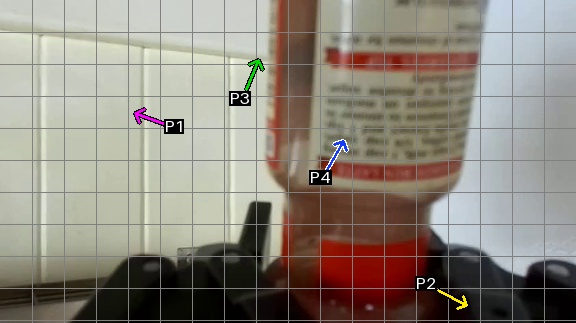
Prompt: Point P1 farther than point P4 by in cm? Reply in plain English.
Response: The depth offset of point P1 relative to point P4 is 31.3 cm.

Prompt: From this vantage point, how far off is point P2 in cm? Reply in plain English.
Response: Point P2 lies at roughly 10.3 cm from the camera.

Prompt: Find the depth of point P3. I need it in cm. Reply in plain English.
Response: Point P3 lies at roughly 48.5 cm from the camera.

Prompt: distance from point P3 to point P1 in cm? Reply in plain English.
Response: The Euclidean distance from point P3 to point P1 measures 13.4 cm.

